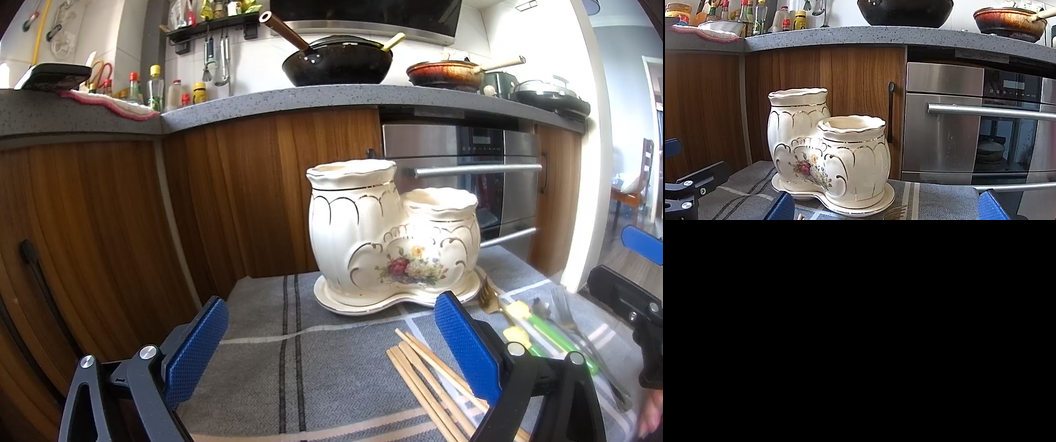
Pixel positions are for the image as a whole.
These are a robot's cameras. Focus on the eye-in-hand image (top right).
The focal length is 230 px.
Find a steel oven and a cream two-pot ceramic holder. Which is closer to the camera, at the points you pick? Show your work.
Steel oven: pixel (991, 124), depth ≈ 56.5 cm
Cream two-pot ceramic holder: pixel (827, 150), depth ≈ 24.6 cm
Compare the depths: 24.6 < 56.5
Closer to the camera: cream two-pot ceramic holder
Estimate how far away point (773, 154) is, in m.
0.277
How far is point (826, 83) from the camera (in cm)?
56.7
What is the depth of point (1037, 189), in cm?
55.8
